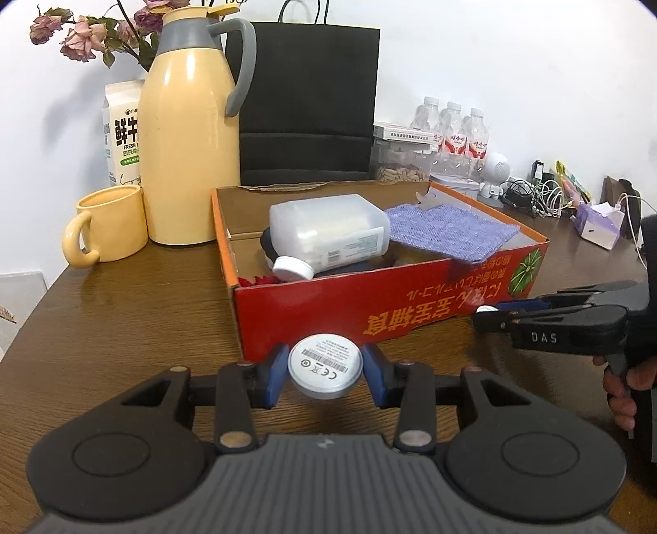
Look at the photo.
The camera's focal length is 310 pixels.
The distance from the camera to point column 268, row 395 comes out to 10cm.
In this image, the depth of point column 508, row 141 is roughly 66cm.
In camera coordinates, point column 114, row 169 has a depth of 35cm.
